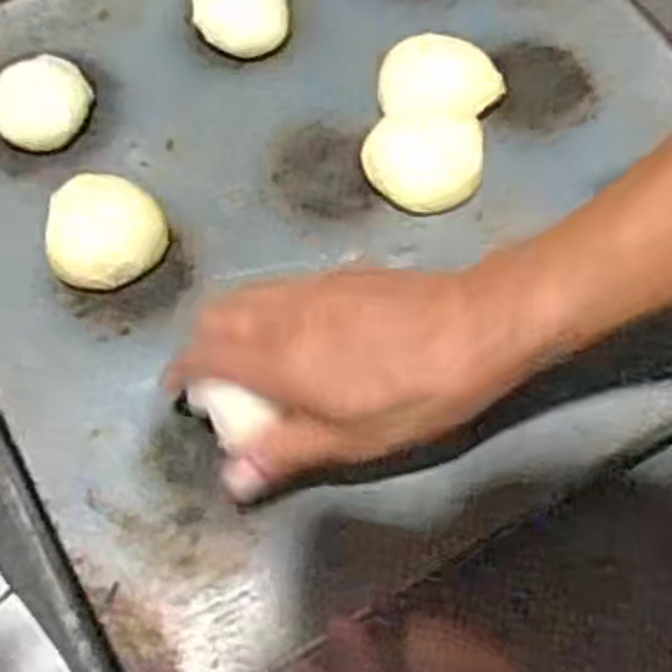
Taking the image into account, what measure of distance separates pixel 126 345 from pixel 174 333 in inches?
0.97

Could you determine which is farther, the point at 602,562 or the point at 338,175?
the point at 338,175

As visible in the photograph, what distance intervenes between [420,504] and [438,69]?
248 mm

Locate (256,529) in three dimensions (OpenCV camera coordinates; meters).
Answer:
(-0.037, 0.090, 0.493)

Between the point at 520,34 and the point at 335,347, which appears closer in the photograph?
the point at 335,347

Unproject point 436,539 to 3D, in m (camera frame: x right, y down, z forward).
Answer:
(0.048, 0.097, 0.501)

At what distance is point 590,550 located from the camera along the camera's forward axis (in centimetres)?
50.3

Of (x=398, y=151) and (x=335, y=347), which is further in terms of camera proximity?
(x=398, y=151)

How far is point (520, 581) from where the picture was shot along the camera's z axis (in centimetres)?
49.8

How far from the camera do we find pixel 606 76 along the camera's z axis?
611mm

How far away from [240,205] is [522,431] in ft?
0.645

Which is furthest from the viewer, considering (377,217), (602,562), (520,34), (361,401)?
(520,34)

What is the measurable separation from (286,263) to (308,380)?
145 millimetres

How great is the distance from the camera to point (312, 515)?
0.497 m

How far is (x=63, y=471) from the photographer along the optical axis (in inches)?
19.77

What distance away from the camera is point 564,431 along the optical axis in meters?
0.520

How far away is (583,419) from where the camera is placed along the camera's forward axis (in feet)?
1.711

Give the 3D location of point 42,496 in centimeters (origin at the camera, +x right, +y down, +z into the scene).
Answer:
(-13.8, 7.5, 49.6)

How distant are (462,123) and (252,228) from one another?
0.131 m

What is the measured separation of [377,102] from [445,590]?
0.885 ft

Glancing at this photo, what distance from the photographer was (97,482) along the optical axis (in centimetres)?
50.0

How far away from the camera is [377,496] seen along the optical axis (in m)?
0.503

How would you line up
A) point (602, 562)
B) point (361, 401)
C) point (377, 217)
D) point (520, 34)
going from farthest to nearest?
point (520, 34), point (377, 217), point (602, 562), point (361, 401)
